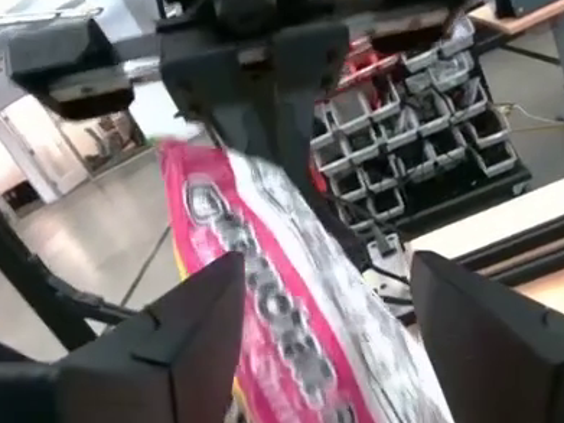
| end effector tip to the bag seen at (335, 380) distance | 3.8 centimeters |
